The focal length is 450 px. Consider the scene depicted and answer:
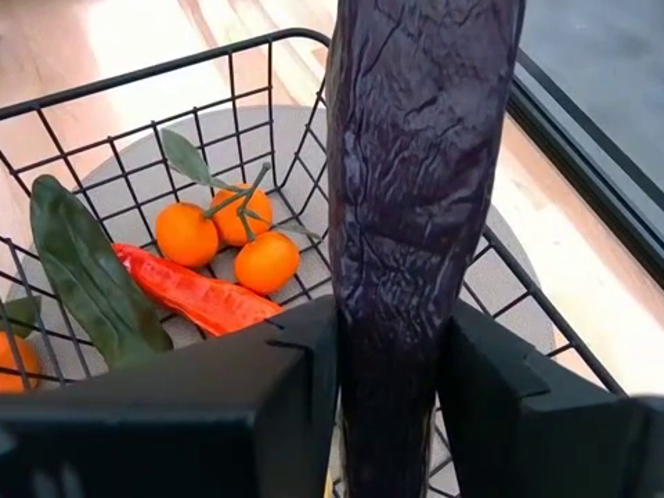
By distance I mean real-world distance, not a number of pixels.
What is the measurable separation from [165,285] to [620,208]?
366mm

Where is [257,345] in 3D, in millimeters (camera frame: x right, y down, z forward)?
(-11, 14, 67)

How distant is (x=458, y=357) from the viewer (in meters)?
0.080

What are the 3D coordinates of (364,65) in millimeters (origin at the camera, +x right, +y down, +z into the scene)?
(5, -27, 67)

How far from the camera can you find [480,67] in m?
0.066

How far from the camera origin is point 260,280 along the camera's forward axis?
27.1 centimetres

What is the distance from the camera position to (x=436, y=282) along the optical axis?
0.080 meters

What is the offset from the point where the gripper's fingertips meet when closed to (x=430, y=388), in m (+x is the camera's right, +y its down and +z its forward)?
(0.009, 0.009, -0.021)

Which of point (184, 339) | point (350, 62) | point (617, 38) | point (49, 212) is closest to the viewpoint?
point (350, 62)

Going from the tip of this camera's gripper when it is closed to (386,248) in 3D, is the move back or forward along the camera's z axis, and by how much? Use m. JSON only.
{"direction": "back", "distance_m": 0.032}

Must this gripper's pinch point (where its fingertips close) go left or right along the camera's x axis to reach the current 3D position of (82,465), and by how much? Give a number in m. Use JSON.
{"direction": "left", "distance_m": 0.029}

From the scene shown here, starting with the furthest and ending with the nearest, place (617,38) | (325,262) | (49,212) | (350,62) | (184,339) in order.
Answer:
(617,38)
(325,262)
(184,339)
(49,212)
(350,62)

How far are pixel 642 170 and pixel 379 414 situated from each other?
1714 millimetres

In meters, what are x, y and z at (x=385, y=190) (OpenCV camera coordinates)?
(0.009, -0.010, 0.074)

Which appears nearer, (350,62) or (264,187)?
(350,62)

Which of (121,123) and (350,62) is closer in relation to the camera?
(350,62)

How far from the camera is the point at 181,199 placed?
33.0 cm

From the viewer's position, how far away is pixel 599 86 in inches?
63.04

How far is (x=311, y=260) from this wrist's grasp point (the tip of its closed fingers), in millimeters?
218

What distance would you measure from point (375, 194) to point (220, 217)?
0.229 metres

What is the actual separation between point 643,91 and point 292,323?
2012mm

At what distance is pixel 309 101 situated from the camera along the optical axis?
0.397 meters

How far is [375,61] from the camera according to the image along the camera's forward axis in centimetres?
6.6

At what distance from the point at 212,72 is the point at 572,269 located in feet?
1.137

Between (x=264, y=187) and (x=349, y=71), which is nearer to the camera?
(x=349, y=71)

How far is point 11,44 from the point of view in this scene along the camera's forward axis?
0.376 metres

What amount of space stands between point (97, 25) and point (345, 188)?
43.4cm
